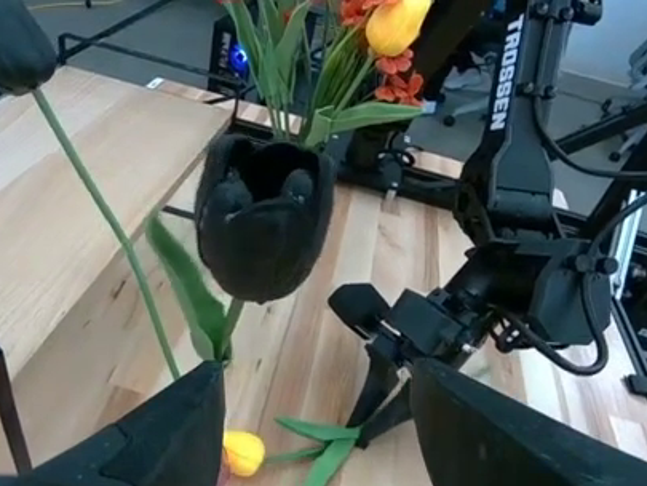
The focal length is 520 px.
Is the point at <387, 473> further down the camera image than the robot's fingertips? Yes.
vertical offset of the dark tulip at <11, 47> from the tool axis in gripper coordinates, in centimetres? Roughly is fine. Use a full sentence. In the gripper frame, the vertical correction needed to align with the dark tulip at <11, 47> is 8 centimetres up.
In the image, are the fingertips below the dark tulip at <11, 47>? Yes.
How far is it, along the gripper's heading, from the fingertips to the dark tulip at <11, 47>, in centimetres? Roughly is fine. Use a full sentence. The forward offset of the dark tulip at <11, 47> from the gripper's fingertips along the approach axis is 17 centimetres.
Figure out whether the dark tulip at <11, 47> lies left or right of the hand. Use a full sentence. To line up with the dark tulip at <11, 47>, the gripper must shift left.
